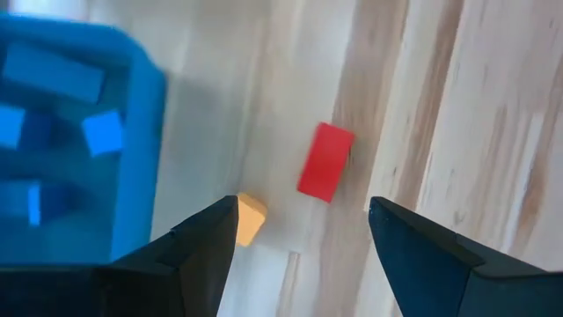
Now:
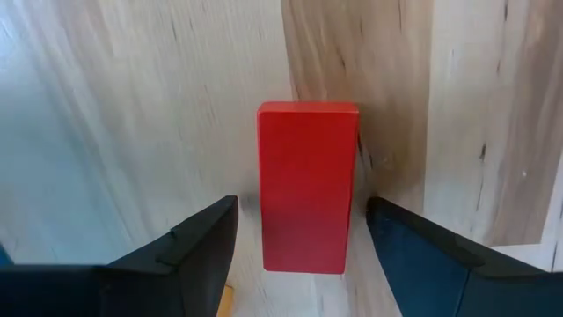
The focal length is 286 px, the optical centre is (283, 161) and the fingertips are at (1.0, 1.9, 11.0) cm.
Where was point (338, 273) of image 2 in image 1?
[327, 201]
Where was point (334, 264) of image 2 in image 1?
[328, 194]
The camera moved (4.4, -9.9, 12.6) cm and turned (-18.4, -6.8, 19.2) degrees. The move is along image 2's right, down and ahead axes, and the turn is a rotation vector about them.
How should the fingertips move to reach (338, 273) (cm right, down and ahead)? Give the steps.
In image 1: (327, 201)
Lens distortion: small
Corrected for the turn = (327, 201) rotated by (18.4, 6.8, -19.2) degrees = (359, 86)
Parallax in y = 86 − 273 = -187 px
Pixels from centre = 86 − 161 = -75 px
Depth = (focal length × move down − pixels from centre × move ahead) / parallax = (286 × (-9.9) − (-75) × 12.6) / (-187) = (-2831.4 − (-945)) / (-187) = -1886.4 / (-187) = 10.1 cm
Right of the camera = (x − centre x) × depth / focal length = (338 − 283) × 10.1 / 286 = 1.9 cm
Down from the camera = (y − centre y) × depth / focal length = (273 − 161) × 10.1 / 286 = 4.0 cm
From the fingertips = (right, down, depth) − fingertips = (1.9, 4.0, 10.1) − (1.0, 1.9, 11.0) = (0.9, 2.1, -0.9) cm
Between the fingers? maybe
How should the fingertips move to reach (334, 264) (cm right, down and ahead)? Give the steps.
In image 1: (328, 194)
Lens distortion: small
Corrected for the turn = (328, 194) rotated by (18.4, 6.8, -19.2) degrees = (358, 79)
Parallax in y = 79 − 264 = -185 px
Pixels from centre = 79 − 161 = -82 px
Depth = (focal length × move down − pixels from centre × move ahead) / parallax = (286 × (-9.9) − (-82) × 12.6) / (-185) = (-2831.4 − (-1033.2)) / (-185) = -1798.2 / (-185) = 9.7 cm
Right of the camera = (x − centre x) × depth / focal length = (334 − 283) × 9.7 / 286 = 1.7 cm
Down from the camera = (y − centre y) × depth / focal length = (264 − 161) × 9.7 / 286 = 3.5 cm
From the fingertips = (right, down, depth) − fingertips = (1.7, 3.5, 9.7) − (1.0, 1.9, 11.0) = (0.7, 1.6, -1.3) cm
Between the fingers? maybe
